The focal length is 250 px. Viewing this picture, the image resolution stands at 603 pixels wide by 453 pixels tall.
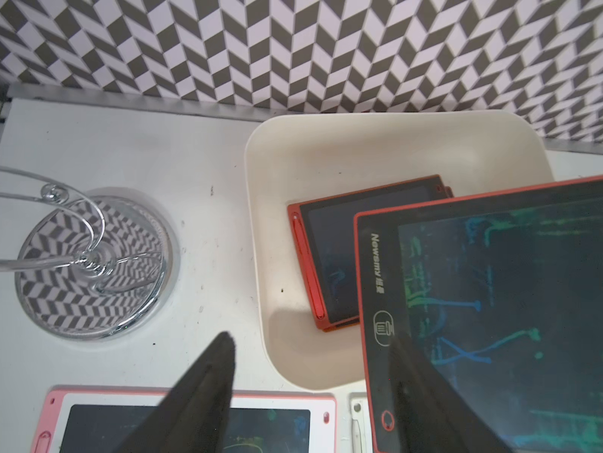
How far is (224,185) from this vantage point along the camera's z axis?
1.120 ft

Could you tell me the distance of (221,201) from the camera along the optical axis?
334 millimetres

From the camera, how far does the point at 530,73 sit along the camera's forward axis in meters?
0.344

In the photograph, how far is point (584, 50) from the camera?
1.051 feet

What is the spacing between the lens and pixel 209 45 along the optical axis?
0.294 metres

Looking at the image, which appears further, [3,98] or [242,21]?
[3,98]

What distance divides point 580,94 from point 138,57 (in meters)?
0.599

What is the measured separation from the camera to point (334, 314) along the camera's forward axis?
292mm

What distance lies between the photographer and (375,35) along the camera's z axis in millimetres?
289

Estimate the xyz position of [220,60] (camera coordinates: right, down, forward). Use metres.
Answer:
(-0.100, -0.190, 0.309)

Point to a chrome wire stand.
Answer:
[93, 274]

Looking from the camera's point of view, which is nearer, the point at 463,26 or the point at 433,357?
the point at 433,357

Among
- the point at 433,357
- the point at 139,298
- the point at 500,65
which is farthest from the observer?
the point at 500,65

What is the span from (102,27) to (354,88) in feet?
0.999

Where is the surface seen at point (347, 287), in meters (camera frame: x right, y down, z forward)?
(0.054, 0.068, 0.304)

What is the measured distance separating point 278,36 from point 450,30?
189mm

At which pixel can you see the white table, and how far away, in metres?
(114, 150), 0.328 metres

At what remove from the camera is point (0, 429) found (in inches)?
9.03

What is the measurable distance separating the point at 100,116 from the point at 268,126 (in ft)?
0.839
